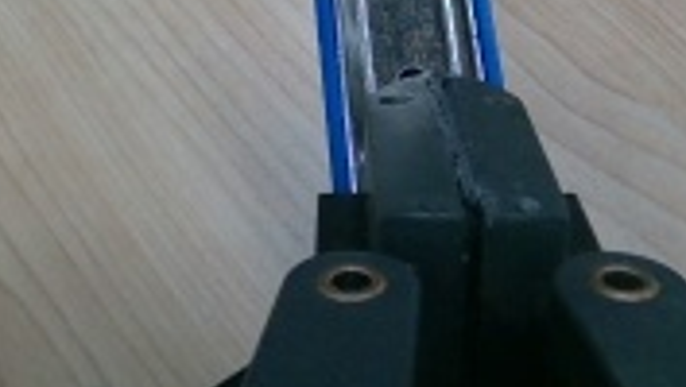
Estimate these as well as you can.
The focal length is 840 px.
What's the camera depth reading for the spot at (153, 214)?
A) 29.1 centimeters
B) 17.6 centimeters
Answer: B)
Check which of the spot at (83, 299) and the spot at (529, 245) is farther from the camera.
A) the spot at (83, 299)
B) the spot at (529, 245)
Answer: A)
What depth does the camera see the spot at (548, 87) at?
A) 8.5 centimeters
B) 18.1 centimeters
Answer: B)
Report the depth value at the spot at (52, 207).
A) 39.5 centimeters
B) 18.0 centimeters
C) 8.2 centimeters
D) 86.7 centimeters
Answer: B)
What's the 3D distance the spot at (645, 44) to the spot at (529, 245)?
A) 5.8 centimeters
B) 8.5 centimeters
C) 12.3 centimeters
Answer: C)
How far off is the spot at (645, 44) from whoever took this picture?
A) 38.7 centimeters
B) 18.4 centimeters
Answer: B)
